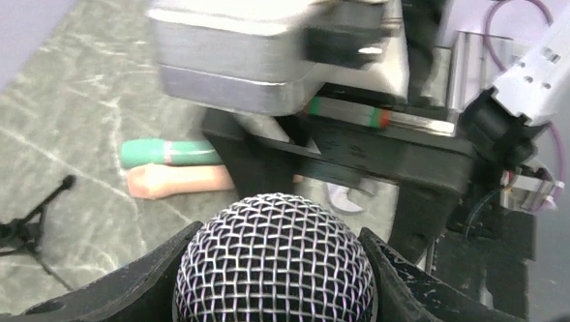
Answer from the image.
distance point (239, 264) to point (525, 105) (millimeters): 433
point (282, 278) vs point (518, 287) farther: point (518, 287)
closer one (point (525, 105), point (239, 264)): point (239, 264)
